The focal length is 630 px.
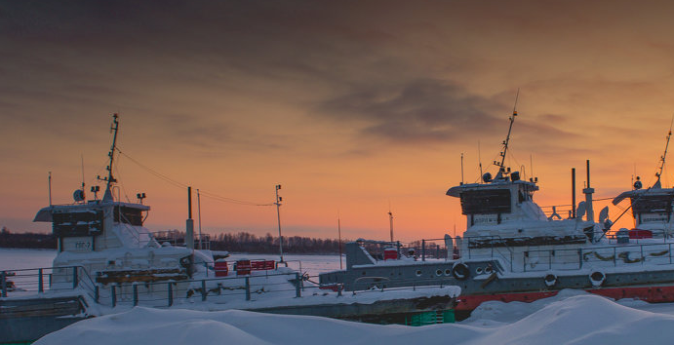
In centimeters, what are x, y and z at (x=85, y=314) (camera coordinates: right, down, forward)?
(-666, 383, 1828)

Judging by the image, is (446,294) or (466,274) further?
(466,274)

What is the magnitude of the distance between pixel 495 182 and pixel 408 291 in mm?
9289

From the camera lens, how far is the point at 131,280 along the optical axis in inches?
761

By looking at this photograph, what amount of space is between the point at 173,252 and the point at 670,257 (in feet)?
62.6

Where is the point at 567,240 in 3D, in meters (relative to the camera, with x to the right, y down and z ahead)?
(9.56, 2.83, 25.19)

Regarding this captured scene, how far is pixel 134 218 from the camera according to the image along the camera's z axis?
22.3 metres

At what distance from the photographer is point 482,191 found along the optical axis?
26.3 metres

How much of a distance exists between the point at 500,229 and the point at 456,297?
23.0ft

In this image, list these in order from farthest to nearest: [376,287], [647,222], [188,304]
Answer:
[647,222] → [376,287] → [188,304]

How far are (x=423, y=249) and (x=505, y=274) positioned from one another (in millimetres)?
5476

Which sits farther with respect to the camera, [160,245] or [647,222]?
[647,222]

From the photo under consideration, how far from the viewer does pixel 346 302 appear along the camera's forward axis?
1833 cm

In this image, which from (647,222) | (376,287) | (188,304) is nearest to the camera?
(188,304)

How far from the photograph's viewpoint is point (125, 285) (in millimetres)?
19430

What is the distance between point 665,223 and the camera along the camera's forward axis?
111 ft

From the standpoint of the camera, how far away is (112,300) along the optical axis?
61.0 ft

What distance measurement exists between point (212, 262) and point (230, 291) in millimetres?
2221

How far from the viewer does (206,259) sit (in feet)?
68.4

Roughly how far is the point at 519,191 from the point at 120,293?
15738 millimetres

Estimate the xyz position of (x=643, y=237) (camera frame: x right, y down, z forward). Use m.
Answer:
(13.76, 2.93, 26.76)

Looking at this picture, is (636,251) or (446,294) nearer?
(446,294)

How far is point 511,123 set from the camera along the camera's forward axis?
28.9 metres
